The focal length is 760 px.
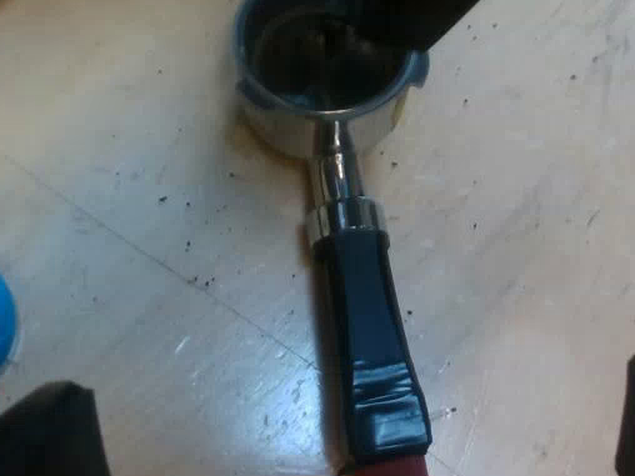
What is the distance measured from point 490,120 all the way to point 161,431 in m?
0.163

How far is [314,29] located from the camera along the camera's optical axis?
0.890ft

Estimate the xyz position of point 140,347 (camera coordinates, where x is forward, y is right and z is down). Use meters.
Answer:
(0.243, -0.056, 0.035)

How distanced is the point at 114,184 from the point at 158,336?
54mm

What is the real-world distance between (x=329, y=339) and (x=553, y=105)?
12.8 cm

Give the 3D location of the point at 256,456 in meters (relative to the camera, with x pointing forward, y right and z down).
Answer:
(0.238, -0.019, 0.069)

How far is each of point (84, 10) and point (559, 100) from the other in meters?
0.179

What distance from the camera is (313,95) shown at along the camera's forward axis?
0.272 metres

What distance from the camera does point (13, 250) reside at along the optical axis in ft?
0.808

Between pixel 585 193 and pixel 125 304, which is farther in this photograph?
pixel 585 193

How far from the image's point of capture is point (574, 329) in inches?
10.53

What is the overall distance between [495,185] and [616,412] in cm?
9.0

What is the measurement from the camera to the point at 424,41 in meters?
0.172

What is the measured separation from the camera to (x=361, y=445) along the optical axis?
22.6 cm

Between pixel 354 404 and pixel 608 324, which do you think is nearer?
pixel 354 404

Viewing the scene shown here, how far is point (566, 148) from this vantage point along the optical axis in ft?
0.947

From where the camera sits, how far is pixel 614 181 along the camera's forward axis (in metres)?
0.287

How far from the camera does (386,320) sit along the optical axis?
9.39 inches

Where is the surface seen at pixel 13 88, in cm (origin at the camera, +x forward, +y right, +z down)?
(26.2, -10.3, -5.1)

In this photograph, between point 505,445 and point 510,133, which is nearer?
point 505,445

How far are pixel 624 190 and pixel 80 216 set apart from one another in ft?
0.647
